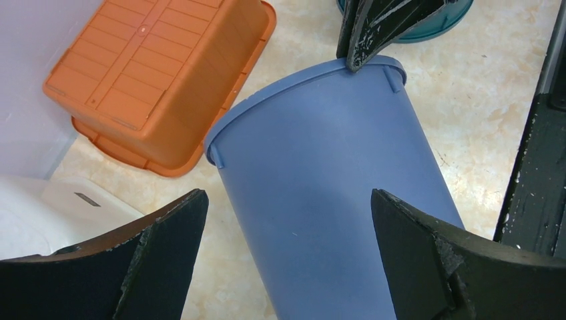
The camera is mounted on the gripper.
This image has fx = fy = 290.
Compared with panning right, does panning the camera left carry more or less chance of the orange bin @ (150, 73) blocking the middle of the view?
more
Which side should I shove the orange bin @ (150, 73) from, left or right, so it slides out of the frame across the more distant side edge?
left
